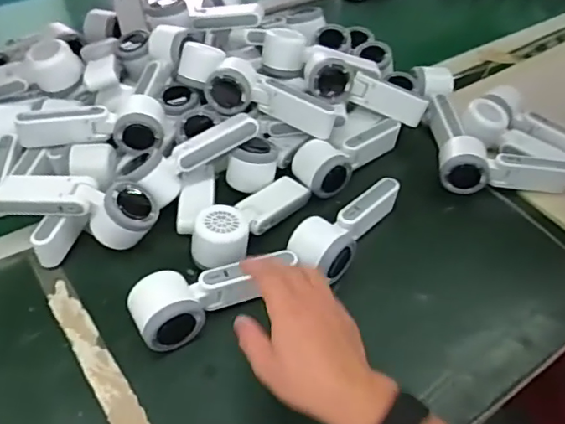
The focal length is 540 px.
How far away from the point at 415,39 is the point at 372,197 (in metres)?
0.689

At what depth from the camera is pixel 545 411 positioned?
1139mm

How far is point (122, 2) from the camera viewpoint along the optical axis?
828 millimetres

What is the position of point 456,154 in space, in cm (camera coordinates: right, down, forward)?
(21.5, -7.1, 67.4)

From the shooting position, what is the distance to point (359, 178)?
708 millimetres

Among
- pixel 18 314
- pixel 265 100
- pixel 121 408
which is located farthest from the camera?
pixel 265 100

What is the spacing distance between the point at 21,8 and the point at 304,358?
4.305 ft

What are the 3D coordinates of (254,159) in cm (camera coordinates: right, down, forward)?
(-3.3, -6.2, 64.5)

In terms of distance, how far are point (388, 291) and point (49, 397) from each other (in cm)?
36.8

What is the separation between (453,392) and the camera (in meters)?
0.505

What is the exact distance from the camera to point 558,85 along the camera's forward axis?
0.884 meters

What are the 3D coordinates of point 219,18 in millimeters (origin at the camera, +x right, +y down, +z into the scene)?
(-91, -278, 783)

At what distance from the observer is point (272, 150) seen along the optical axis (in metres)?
0.650

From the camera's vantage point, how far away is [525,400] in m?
1.198

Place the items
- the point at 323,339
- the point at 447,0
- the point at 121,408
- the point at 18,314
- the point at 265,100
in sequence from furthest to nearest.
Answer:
the point at 447,0
the point at 265,100
the point at 18,314
the point at 121,408
the point at 323,339

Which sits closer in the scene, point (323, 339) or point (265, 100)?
point (323, 339)

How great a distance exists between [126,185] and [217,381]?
0.226 m

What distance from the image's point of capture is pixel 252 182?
2.142ft

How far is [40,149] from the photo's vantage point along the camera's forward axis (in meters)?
0.651

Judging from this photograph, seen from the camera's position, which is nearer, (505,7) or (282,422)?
(282,422)

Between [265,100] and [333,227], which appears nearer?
[333,227]

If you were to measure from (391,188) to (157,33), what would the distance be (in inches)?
15.25

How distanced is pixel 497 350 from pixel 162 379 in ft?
1.059
